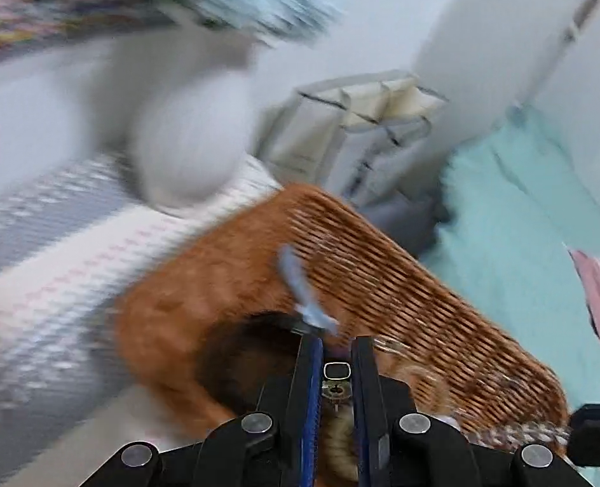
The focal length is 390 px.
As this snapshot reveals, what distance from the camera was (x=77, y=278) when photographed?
0.253 metres

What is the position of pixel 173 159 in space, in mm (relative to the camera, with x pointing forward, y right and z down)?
(264, -90, -59)

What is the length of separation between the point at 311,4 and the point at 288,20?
1.9 cm

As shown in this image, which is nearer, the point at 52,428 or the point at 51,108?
the point at 52,428

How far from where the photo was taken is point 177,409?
169 mm

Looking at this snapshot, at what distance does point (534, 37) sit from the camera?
0.541 m

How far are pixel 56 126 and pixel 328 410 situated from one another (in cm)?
29.4

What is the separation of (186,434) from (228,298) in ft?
0.320

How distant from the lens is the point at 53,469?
0.557 ft

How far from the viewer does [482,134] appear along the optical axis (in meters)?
0.693

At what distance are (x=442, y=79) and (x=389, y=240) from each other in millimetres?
552

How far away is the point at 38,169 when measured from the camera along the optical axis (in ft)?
0.898

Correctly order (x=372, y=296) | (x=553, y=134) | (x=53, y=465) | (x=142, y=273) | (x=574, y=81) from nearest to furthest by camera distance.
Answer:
(x=53, y=465) → (x=142, y=273) → (x=372, y=296) → (x=553, y=134) → (x=574, y=81)

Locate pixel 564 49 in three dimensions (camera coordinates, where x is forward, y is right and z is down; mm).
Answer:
(930, 828, -632)

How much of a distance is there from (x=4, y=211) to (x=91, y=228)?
80 millimetres

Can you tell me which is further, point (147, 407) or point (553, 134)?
point (553, 134)

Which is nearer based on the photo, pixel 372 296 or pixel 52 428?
pixel 52 428

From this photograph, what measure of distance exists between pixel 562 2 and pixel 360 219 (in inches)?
23.73

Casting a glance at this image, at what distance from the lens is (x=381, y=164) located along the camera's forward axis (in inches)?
24.77

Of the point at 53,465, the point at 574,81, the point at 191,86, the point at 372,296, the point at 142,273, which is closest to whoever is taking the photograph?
the point at 53,465

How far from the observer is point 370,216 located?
0.517 metres

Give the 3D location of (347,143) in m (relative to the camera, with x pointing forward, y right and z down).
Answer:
(0.449, 0.054, -0.118)

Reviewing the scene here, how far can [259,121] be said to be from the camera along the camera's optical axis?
488mm
